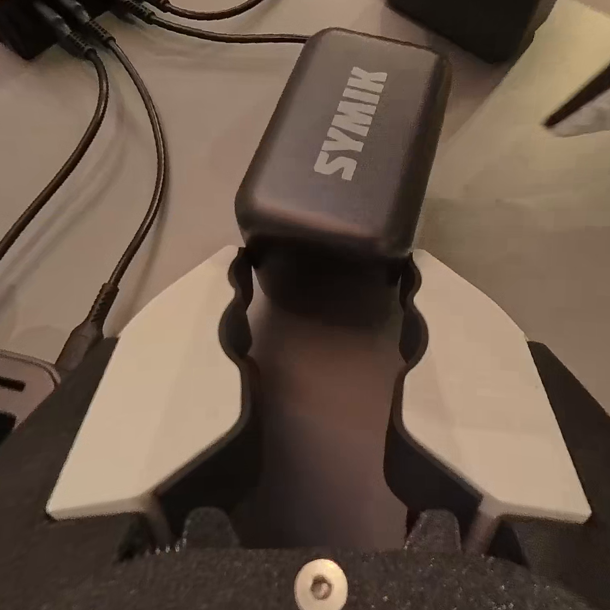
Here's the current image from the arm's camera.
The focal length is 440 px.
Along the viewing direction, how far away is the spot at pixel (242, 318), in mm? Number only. 105
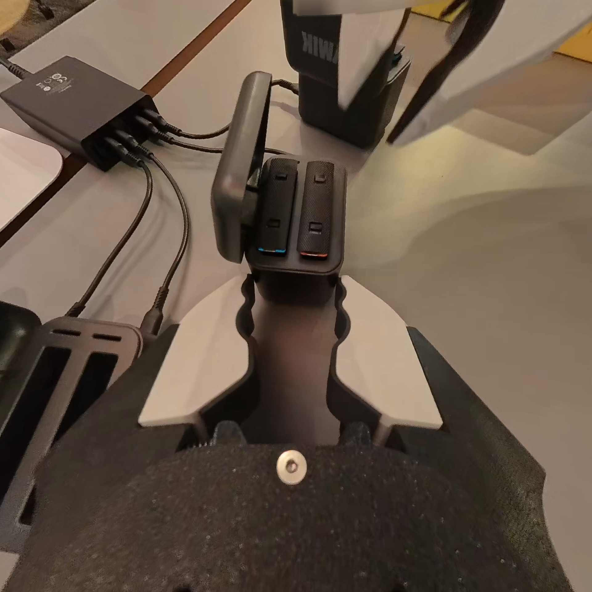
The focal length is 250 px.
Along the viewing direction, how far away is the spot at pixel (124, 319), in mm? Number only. 158
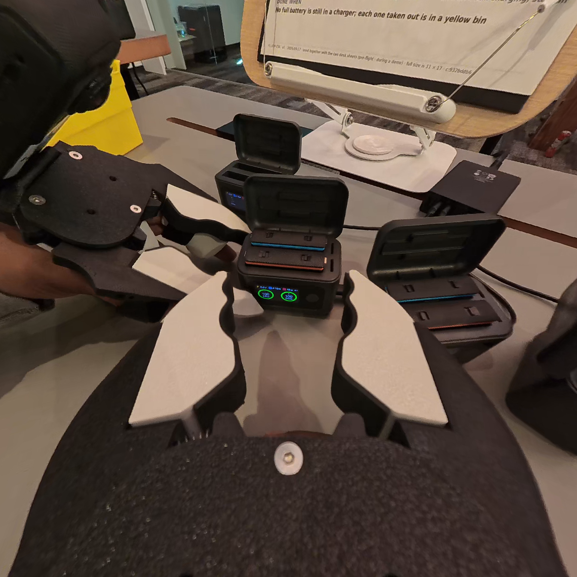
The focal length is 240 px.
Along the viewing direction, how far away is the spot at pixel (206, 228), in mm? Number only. 192
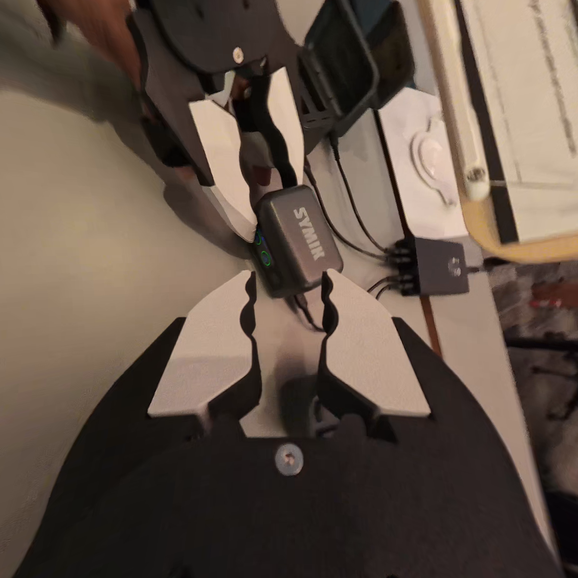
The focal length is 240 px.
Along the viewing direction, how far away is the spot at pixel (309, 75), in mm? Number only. 213
